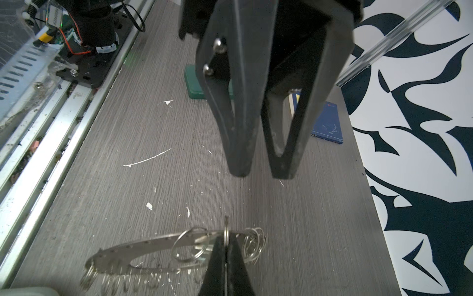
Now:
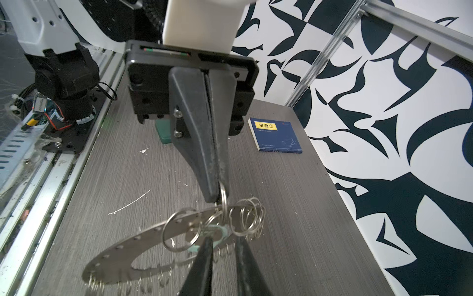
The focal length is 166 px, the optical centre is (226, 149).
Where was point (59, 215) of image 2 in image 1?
[70, 154]
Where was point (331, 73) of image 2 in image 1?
[409, 53]
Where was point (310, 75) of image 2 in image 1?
[377, 50]
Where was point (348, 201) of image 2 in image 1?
[381, 209]
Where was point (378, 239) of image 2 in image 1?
[406, 258]
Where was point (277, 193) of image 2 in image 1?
[306, 183]
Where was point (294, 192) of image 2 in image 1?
[324, 186]
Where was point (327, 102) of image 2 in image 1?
[391, 89]
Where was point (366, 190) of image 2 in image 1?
[409, 204]
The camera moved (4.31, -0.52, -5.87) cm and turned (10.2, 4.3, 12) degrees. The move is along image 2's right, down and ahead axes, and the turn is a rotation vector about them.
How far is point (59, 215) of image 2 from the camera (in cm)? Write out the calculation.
Same point in image 1: (70, 154)
Lens distortion: small
Without the rotation = (70, 154) rotated by (-10.2, -4.3, -12) degrees = (46, 224)
Parallax in x = 46 - 59 = -13 px
Pixels from centre = 46 - 226 = -180 px
Depth = (focal length · move right - pixels from centre · move ahead) / parallax = (166 · 4.31 - (-180) · (-5.87)) / (-13) = (715.46 - 1056.6) / (-13) = -341.14 / (-13) = 26.2 cm
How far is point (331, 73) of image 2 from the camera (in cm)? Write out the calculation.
Same point in image 1: (409, 53)
Lens distortion: small, but non-square pixels can throw off triangulation
Depth by eye ≈ 66.3 cm
